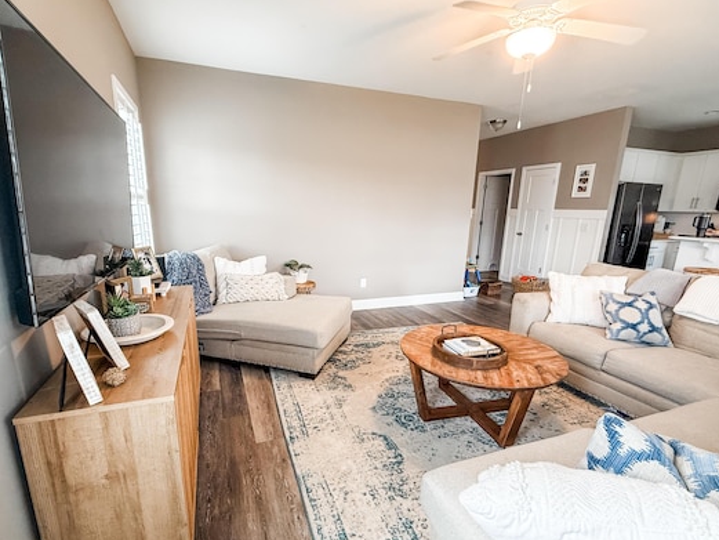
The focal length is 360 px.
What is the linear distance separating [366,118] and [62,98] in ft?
11.7

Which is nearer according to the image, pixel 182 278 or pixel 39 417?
pixel 39 417

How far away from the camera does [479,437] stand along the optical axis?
6.80ft

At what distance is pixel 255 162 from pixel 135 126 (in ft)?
3.70

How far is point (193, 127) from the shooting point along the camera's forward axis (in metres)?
3.61

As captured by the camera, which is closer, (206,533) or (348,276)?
(206,533)

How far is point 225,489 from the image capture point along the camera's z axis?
159cm

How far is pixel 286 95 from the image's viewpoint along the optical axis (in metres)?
3.91

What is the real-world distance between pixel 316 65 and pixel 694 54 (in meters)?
3.19

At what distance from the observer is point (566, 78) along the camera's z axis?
12.3 ft

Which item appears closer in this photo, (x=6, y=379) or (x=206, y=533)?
(x=6, y=379)

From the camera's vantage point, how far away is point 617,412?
7.70ft

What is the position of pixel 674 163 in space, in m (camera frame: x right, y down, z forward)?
(4.98, -1.66, 6.05)

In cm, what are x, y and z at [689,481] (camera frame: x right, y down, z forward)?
(80, 52, 87)

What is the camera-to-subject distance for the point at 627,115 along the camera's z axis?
4.71 m

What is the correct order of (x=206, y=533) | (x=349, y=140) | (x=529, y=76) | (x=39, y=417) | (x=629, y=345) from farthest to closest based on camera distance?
(x=349, y=140) > (x=529, y=76) > (x=629, y=345) > (x=206, y=533) > (x=39, y=417)

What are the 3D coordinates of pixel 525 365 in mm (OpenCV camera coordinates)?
(921, 542, 2010)

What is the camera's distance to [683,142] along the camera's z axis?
6202 millimetres

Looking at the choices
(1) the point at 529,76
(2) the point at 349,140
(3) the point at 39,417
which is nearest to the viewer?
(3) the point at 39,417

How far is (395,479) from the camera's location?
67.0 inches

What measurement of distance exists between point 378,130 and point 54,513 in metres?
4.31

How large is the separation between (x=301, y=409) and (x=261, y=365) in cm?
69

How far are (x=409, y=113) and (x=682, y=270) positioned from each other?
157 inches
